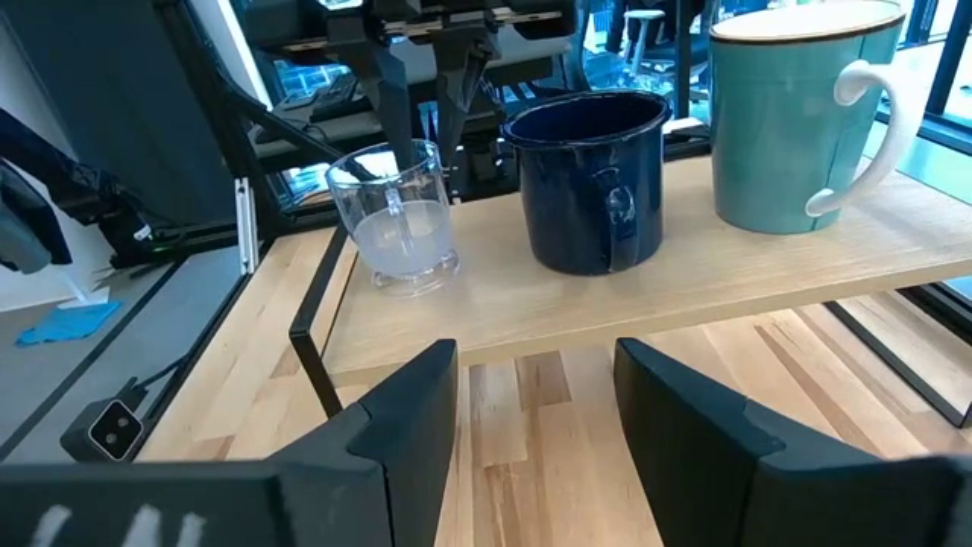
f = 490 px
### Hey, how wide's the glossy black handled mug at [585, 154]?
81 millimeters.

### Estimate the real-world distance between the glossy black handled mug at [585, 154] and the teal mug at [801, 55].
118 millimeters.

